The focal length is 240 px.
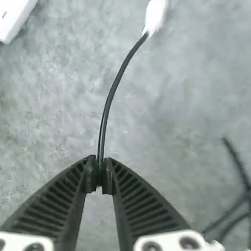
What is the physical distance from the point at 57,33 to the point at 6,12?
4.4 cm

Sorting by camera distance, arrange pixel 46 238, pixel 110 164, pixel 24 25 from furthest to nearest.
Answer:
pixel 24 25
pixel 110 164
pixel 46 238

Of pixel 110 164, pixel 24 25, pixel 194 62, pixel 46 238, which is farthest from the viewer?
pixel 194 62

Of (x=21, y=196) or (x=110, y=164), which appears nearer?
(x=110, y=164)

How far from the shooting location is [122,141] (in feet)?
0.779

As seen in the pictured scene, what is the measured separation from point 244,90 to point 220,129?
5.0 cm

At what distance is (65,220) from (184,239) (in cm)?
4.1

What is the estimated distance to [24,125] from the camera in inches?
8.52

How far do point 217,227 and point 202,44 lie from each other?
0.195m

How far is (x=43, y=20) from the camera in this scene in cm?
21.3

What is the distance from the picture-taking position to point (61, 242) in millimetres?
75

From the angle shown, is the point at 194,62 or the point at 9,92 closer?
the point at 9,92

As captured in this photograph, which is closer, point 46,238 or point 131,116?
point 46,238

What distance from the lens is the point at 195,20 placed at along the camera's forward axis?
0.801ft

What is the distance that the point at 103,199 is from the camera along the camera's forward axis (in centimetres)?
23.8

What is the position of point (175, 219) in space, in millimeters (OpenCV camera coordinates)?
(18, 34, 88)

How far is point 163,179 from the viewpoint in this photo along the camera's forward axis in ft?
0.818

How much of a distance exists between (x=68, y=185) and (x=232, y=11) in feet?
0.808

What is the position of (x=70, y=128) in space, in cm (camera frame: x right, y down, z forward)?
(-5.3, 0.3, 22.6)

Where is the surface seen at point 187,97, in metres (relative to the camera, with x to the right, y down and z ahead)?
(0.063, -0.029, 0.248)

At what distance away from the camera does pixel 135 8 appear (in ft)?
0.752

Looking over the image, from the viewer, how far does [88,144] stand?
0.756ft

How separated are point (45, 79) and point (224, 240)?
0.254 m
